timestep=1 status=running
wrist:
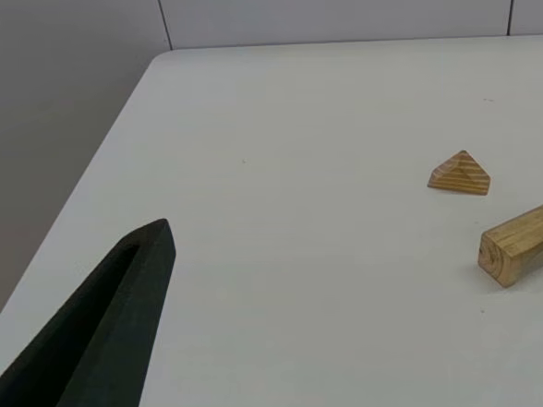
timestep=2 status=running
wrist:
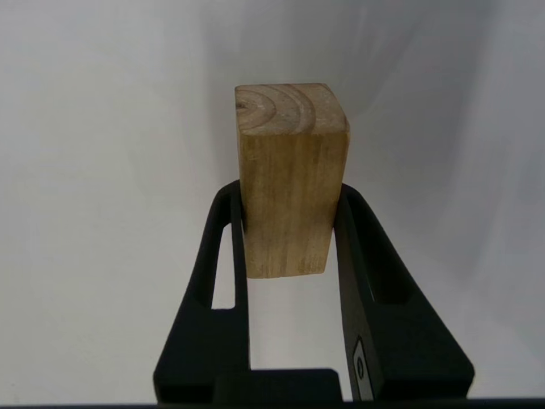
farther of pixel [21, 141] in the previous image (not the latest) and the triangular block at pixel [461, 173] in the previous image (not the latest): pixel [21, 141] in the previous image (not the latest)
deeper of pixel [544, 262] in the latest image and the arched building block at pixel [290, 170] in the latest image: pixel [544, 262] in the latest image
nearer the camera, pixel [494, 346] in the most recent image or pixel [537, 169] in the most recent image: pixel [537, 169] in the most recent image
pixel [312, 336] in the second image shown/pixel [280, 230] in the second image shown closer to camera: pixel [280, 230] in the second image shown
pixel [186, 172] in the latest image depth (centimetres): 15.1
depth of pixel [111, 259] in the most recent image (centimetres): 18.5
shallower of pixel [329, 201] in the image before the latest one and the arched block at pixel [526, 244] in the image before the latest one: arched block at pixel [526, 244] in the image before the latest one
